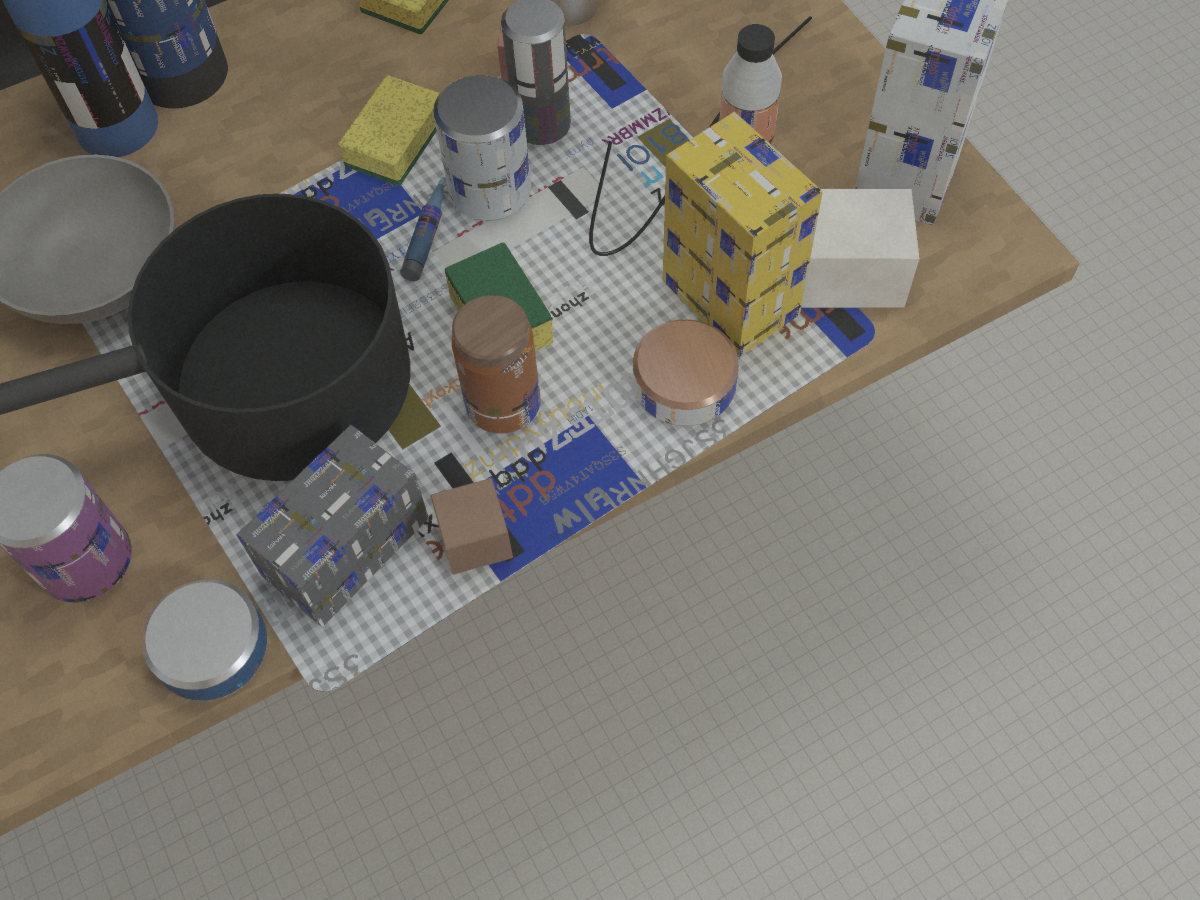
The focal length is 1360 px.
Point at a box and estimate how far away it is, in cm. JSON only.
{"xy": [928, 97], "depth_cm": 106.6}
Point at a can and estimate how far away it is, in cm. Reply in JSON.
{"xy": [483, 146], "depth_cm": 111.2}
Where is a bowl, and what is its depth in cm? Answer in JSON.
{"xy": [79, 237], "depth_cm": 119.8}
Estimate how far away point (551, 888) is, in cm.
151.4
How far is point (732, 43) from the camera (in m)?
1.297
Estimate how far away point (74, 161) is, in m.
1.179
